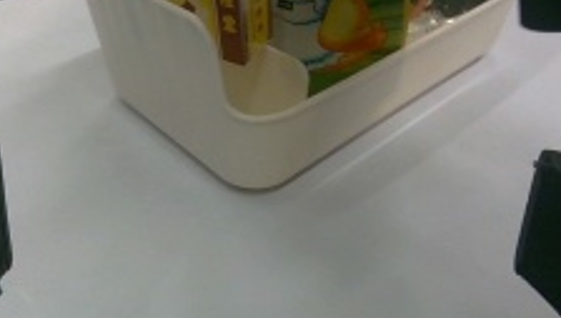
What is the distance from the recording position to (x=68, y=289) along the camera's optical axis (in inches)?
8.32

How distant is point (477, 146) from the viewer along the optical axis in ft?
0.95

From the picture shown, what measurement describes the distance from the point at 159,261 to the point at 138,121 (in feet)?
0.33

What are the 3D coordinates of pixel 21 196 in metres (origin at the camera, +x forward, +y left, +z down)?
(0.249, 0.125, 0.018)

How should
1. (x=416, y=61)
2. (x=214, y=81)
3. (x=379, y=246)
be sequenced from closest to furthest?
(x=214, y=81), (x=379, y=246), (x=416, y=61)

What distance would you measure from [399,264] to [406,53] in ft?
0.32

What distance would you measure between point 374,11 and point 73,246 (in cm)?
16.8

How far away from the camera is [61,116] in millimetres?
296

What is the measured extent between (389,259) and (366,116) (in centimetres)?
7.6

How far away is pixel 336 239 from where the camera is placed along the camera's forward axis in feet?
0.78

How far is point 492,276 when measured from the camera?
228 millimetres

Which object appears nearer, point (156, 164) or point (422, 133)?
point (156, 164)

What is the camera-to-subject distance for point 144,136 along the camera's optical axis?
285 millimetres

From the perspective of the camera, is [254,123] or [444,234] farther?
[444,234]

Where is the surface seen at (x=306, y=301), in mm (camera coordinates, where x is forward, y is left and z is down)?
(214, -9, 55)

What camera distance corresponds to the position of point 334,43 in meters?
0.26

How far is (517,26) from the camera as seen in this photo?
0.39m

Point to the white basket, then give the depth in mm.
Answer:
(184, 38), 208 mm
